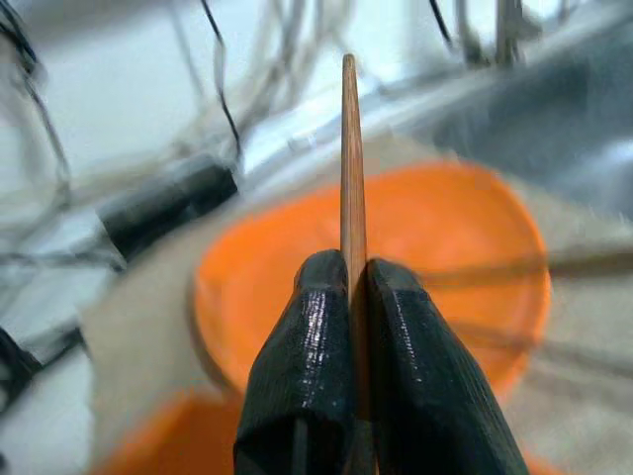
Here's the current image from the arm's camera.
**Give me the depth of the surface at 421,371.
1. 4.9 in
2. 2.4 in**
2. 2.4 in

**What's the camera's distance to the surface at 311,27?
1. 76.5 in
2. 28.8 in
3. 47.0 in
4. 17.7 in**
4. 17.7 in

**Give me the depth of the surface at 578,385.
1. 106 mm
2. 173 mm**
2. 173 mm

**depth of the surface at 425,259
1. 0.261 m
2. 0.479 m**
1. 0.261 m

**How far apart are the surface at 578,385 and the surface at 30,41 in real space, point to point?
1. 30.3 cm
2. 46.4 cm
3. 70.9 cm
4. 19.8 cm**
2. 46.4 cm

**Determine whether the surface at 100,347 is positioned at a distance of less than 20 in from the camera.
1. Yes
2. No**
1. Yes

